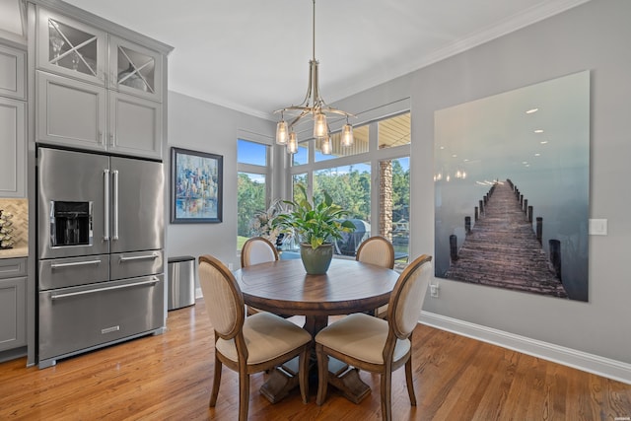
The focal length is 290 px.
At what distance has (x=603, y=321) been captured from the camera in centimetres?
219

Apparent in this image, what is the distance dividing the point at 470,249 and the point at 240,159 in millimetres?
3521

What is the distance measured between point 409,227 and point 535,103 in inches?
64.3

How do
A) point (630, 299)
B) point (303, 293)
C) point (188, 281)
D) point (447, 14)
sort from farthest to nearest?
point (188, 281), point (447, 14), point (630, 299), point (303, 293)

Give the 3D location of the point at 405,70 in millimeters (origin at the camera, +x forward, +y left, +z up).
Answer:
(3348, -1036, 1607)

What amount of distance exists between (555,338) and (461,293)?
77cm

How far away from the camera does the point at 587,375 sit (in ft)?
7.18

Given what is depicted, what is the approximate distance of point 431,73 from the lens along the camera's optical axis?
317 cm

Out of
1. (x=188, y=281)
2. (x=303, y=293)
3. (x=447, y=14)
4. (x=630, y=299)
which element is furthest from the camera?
(x=188, y=281)

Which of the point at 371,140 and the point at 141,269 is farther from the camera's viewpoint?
the point at 371,140

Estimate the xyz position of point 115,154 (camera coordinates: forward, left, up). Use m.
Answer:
(2.67, 1.83, 0.52)

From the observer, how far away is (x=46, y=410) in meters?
1.80

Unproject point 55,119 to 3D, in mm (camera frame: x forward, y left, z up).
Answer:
(2350, 2094, 731)

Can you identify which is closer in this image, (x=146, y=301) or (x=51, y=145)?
(x=51, y=145)

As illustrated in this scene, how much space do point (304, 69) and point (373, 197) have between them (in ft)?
5.90

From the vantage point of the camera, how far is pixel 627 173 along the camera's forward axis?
6.88ft

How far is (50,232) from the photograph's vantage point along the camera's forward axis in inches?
90.6

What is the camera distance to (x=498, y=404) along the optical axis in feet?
6.12

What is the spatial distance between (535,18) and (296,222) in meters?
2.66

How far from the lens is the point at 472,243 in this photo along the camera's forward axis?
9.34 feet

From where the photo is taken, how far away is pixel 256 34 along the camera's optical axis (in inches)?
109

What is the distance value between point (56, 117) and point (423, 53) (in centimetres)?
344

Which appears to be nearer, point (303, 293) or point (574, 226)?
point (303, 293)
